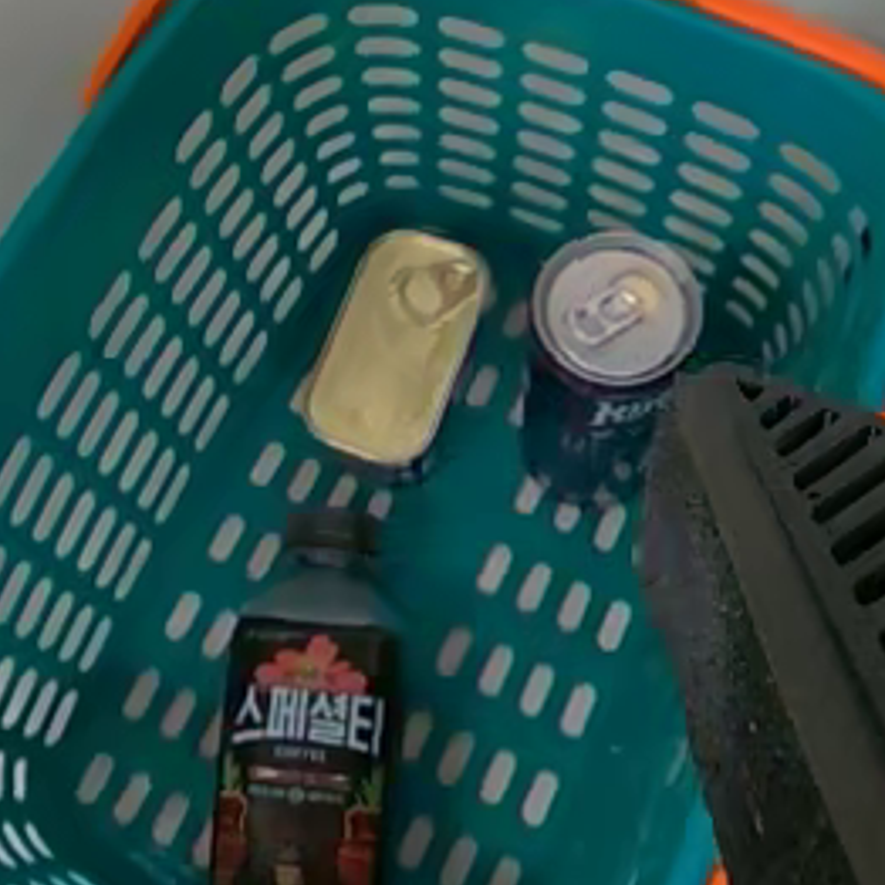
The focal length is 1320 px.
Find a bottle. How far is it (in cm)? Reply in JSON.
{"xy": [312, 656], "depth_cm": 47.8}
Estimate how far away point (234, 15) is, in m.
0.469
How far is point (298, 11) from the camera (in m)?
0.499
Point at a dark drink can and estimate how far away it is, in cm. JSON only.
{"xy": [613, 288], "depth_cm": 43.7}
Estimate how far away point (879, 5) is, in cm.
60.2
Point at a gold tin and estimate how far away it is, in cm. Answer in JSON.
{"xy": [396, 352], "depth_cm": 54.7}
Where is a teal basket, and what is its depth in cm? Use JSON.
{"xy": [349, 76], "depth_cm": 53.7}
